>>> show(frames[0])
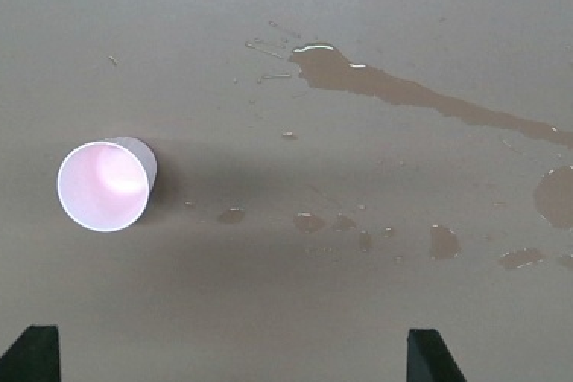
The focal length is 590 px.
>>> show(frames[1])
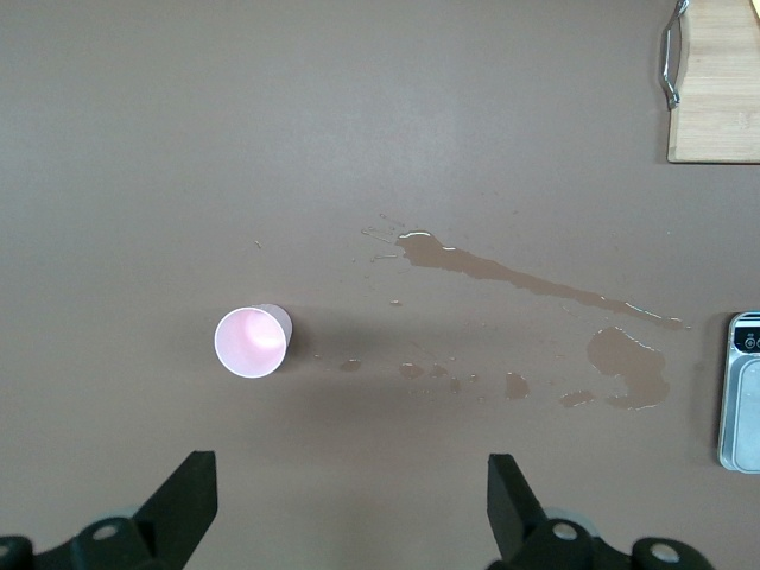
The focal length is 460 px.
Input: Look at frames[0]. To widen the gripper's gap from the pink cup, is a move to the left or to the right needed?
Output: Right.
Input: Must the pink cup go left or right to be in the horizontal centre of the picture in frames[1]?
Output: Right.
